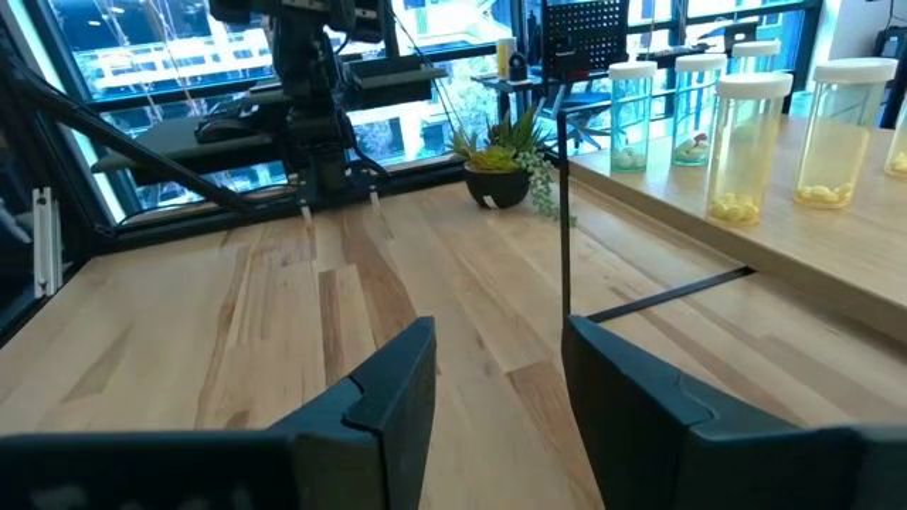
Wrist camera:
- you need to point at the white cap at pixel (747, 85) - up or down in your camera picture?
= up
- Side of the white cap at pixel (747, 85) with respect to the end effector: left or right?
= right
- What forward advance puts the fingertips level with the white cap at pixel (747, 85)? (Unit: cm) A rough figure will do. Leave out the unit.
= 10
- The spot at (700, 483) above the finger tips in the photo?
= no
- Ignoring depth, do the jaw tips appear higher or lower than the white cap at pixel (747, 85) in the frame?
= lower
